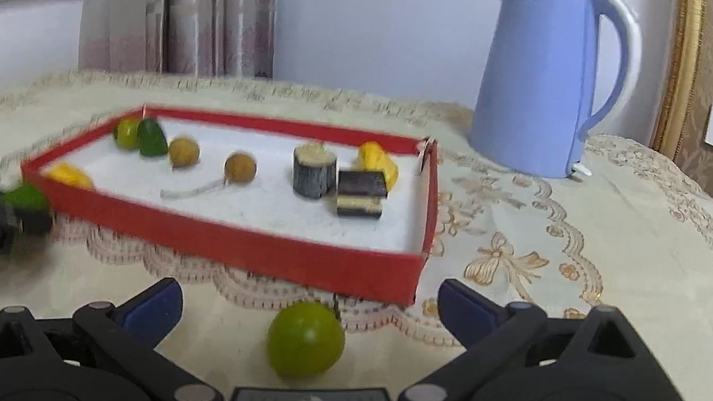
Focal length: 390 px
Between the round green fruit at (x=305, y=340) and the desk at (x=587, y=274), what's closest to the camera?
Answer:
round green fruit
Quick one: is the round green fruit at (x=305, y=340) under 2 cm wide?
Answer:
nope
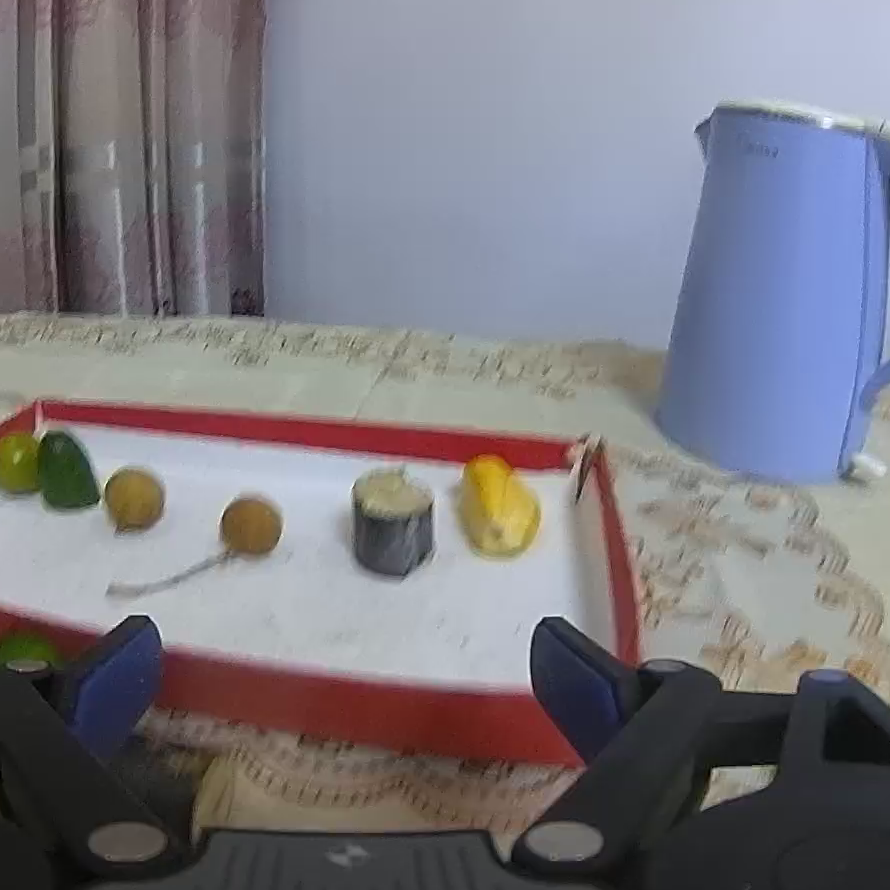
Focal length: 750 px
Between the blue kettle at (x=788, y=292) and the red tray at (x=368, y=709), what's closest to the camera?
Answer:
red tray
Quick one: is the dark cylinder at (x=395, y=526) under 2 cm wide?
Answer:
nope
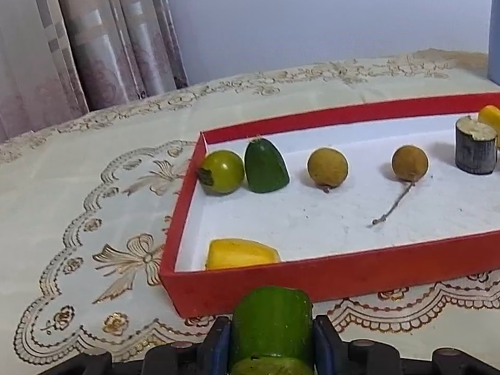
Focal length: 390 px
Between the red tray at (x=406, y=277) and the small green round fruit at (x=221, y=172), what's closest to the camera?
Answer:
red tray
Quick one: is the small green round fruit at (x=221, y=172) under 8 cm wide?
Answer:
yep
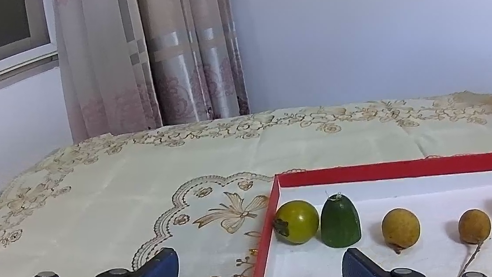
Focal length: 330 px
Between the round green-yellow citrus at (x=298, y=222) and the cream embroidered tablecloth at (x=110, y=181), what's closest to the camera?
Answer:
round green-yellow citrus
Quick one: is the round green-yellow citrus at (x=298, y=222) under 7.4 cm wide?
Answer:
yep
